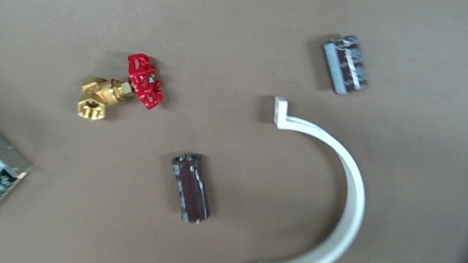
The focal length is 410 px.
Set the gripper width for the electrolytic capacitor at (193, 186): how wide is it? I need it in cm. 2.6 centimetres
